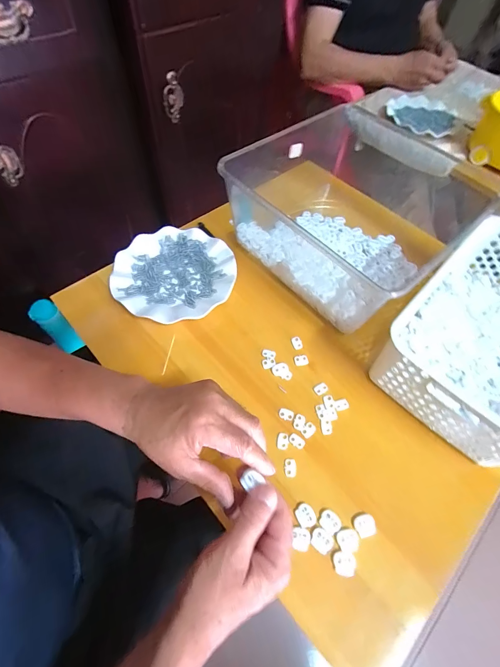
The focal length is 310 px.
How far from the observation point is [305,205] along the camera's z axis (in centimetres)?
61.0

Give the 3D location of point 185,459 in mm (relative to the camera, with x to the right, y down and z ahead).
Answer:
(-58, 112, 274)

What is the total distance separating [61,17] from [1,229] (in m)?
0.380

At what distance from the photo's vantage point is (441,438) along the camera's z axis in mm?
387

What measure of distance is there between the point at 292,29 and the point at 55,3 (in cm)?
70.4

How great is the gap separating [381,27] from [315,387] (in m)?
1.179

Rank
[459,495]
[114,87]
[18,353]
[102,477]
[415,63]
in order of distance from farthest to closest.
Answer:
[415,63] > [114,87] > [102,477] > [459,495] > [18,353]

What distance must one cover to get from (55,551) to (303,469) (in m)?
0.279

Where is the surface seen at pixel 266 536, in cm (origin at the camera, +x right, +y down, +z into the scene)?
(1.4, 17.2, 26.2)

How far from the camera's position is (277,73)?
99.0 cm

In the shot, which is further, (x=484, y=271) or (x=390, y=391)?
(x=484, y=271)

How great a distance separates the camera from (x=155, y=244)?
51.4cm

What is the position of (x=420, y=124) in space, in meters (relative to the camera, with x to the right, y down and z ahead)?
(0.423, -0.519, 0.771)

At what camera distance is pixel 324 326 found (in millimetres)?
473

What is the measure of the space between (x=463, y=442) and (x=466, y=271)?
291 mm

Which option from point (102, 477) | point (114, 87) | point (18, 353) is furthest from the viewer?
point (114, 87)

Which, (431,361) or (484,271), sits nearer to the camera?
(431,361)

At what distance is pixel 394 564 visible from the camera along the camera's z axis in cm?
32.1

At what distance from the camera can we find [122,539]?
40.6cm

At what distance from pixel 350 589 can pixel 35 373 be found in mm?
389

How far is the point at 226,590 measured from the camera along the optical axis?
0.230 m

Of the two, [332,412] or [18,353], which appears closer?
[18,353]

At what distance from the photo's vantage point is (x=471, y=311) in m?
0.455
